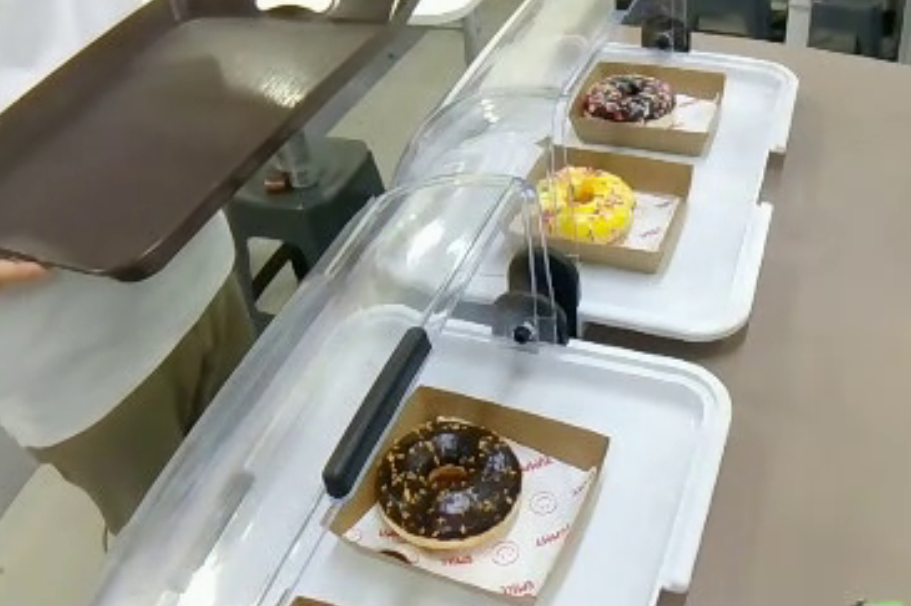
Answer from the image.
The real-world width of the chocolate donut @ <450, 480> is close to 8.9 centimeters.
The brown cardboard box @ <565, 442> lies at roughly 59.3 centimeters from the camera.
